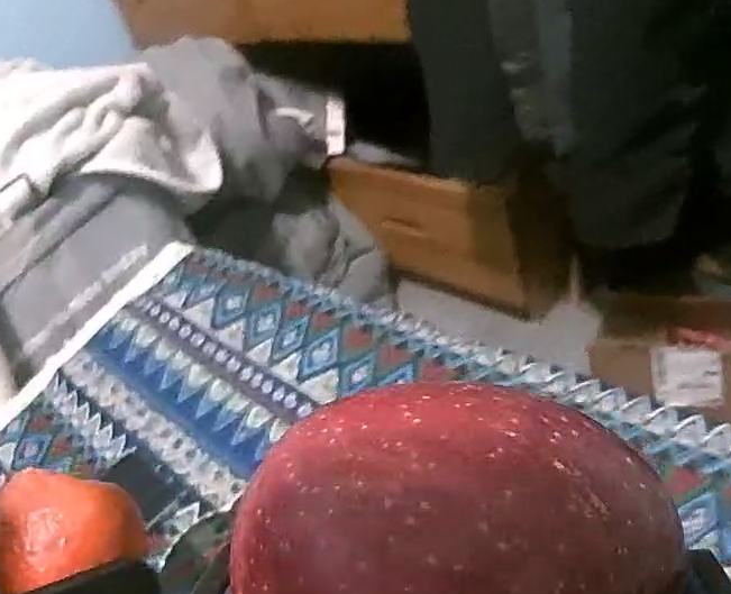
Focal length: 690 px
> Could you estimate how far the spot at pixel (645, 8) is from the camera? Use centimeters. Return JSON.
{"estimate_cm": 44.0}
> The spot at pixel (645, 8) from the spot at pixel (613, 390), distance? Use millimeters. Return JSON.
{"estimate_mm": 276}
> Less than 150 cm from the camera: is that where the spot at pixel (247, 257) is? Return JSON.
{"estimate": true}
